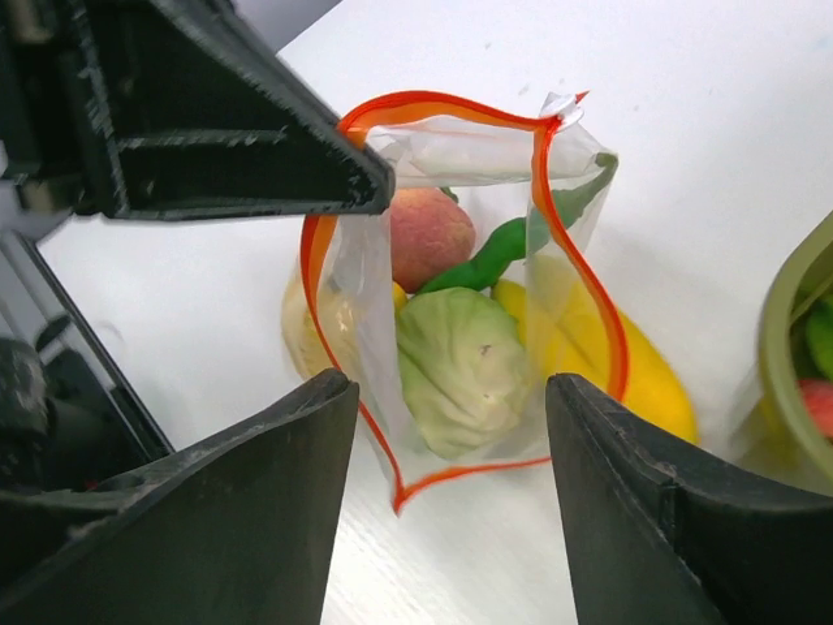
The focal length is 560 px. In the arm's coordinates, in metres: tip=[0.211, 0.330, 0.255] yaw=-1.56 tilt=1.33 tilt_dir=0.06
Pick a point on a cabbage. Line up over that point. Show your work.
Cabbage: pixel (460, 350)
Where the gripper would land: (527, 500)
Error right in the image ≈ -0.021 m
Error up in the image ≈ 0.060 m
Image right, in the arm's axes = (cos(yaw), sin(yaw)) = (cos(-1.56), sin(-1.56)) = (0.011, -1.000)
Image up, in the arm's axes = (-sin(yaw), cos(yaw)) = (1.000, 0.011)
Move = error right * image right + error up * image up = -0.021 * (0.011, -1.000) + 0.060 * (1.000, 0.011) = (0.060, 0.022) m
Target = tip + move = (0.211, 0.330) + (0.060, 0.022) = (0.271, 0.352) m
Length of the move = sqrt(0.060^2 + 0.022^2) = 0.064 m
Lined up before the move (within 0.02 m)? 0.064 >= 0.02, so no
